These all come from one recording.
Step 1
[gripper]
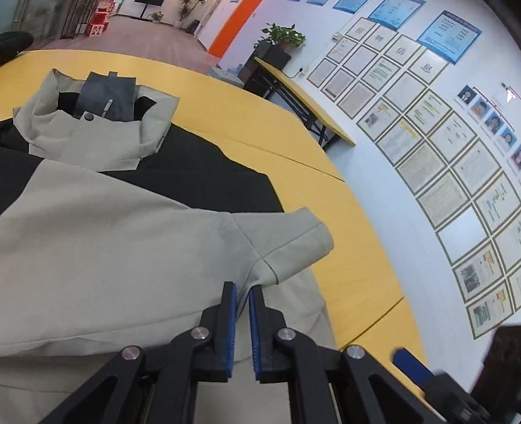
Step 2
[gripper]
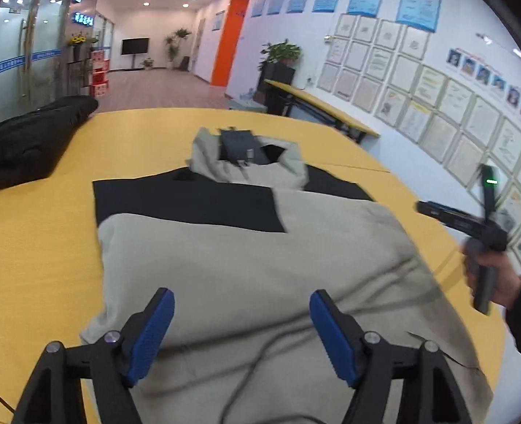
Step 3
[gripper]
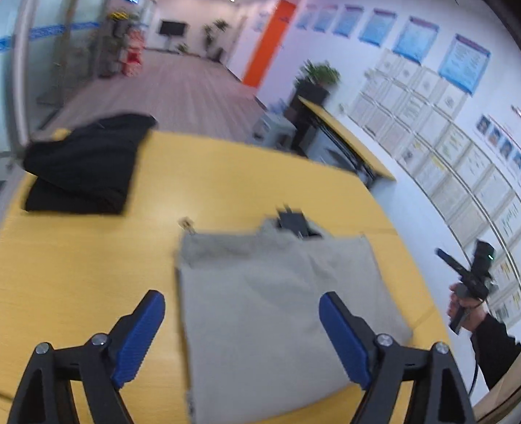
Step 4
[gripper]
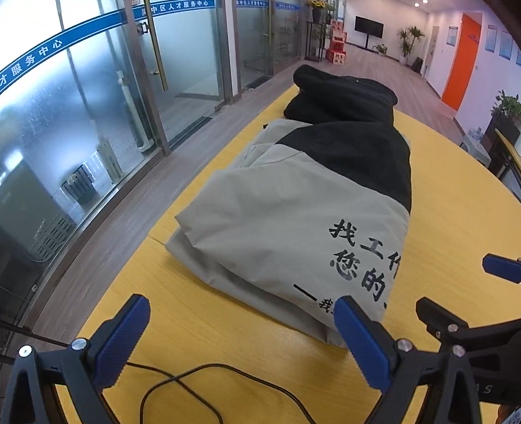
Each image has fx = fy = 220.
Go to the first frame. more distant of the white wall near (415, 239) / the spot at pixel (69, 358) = white wall near (415, 239)
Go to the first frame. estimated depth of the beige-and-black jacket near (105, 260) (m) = 0.133
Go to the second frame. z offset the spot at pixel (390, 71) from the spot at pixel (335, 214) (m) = 1.012
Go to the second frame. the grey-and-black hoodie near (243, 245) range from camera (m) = 0.236
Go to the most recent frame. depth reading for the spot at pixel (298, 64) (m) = 3.404
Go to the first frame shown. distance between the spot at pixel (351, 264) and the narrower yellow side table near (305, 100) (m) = 1.462
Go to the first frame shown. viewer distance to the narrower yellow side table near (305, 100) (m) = 1.502
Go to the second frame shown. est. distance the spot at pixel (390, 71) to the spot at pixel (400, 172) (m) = 0.879
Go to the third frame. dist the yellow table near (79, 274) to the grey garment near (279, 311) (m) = 0.380
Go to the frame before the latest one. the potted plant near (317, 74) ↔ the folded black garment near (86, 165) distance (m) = 2.720
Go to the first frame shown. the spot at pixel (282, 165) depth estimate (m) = 0.471
